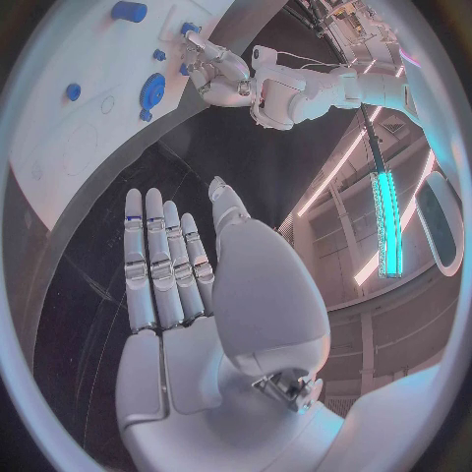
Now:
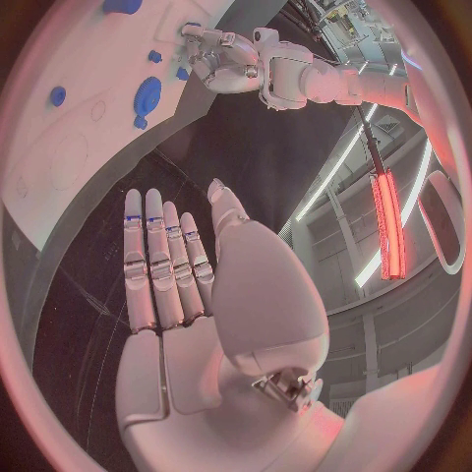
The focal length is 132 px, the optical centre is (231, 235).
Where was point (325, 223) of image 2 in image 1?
[327, 220]
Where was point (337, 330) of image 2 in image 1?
[335, 327]
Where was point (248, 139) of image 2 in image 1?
[251, 132]
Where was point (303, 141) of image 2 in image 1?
[306, 136]
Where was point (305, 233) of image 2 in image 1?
[306, 229]
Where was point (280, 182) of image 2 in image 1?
[282, 176]
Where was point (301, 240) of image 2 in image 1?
[302, 236]
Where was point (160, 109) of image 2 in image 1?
[164, 103]
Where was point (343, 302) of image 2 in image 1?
[342, 300]
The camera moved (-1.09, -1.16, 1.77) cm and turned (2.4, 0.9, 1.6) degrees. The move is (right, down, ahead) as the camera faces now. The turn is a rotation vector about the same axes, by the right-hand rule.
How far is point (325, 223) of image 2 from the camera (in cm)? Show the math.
In image 1: (327, 220)
Lens distortion: too large to triangulate
Estimated depth ≈ 232.5 cm
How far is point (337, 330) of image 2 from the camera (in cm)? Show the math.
In image 1: (335, 327)
Lens distortion: too large to triangulate
Estimated depth ≈ 131.8 cm
